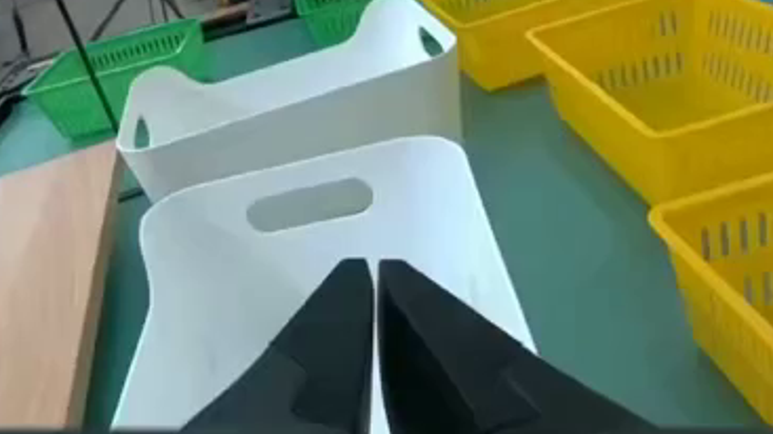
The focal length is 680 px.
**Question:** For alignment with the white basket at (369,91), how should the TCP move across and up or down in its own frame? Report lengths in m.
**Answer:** 0.020 meters to the right and 0.031 meters down.

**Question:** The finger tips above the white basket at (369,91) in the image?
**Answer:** No.

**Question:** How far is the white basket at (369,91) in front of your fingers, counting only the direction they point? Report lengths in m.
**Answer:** 0.261 meters.

